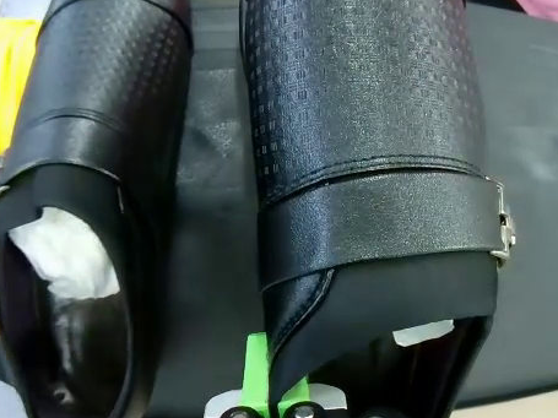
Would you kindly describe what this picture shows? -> Two black, textured shoes with straps lie side by side on a dark surface, with white material inside them and a gripper with bright green fingers at the edge of the one on the right.
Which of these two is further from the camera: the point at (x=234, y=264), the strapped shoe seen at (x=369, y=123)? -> The point at (x=234, y=264)
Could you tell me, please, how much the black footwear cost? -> Sorry, I can't tell from the photo.
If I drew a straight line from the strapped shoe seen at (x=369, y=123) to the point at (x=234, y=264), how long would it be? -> 5.8 inches
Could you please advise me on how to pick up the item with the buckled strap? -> Grip the edge of its opening gently but firmly, and avoid pulling on the buckle or scratching the black surface.
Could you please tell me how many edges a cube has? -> Twelve edges.
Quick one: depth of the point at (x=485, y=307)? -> 4.2 inches
